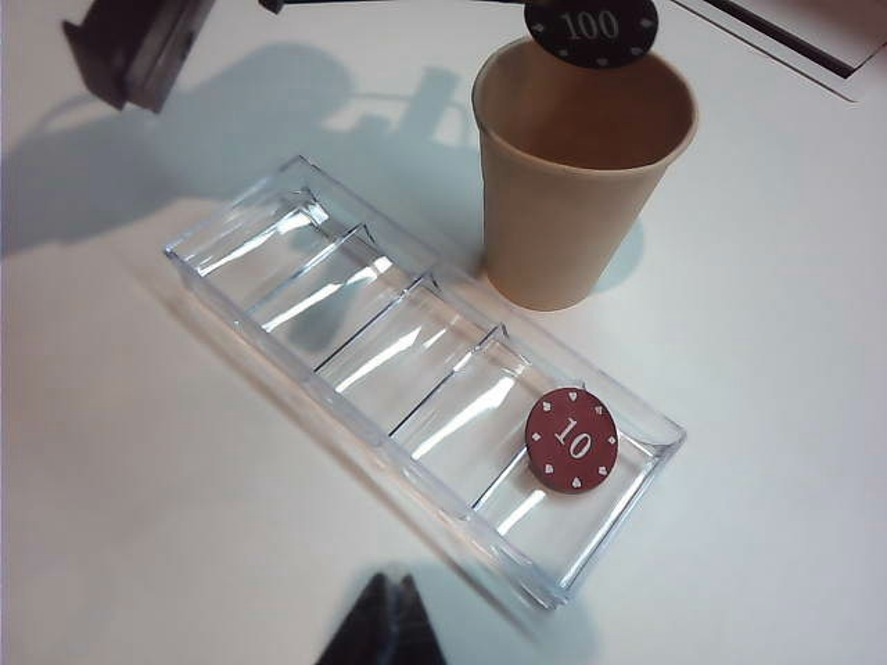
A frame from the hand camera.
The gripper's vertical error to the tan paper cup at 580,142, expressed in its own frame, is 1 centimetre up.
Measured from the camera, the red chip at 571,437 is 23 centimetres away.
The left/right displacement of the red chip at 571,437 relative to the tool tip is 5 centimetres to the right.
To be level with the tan paper cup at 580,142, the gripper must still advance 21 centimetres.
With the gripper as reference, the tan paper cup at 580,142 sits to the right.
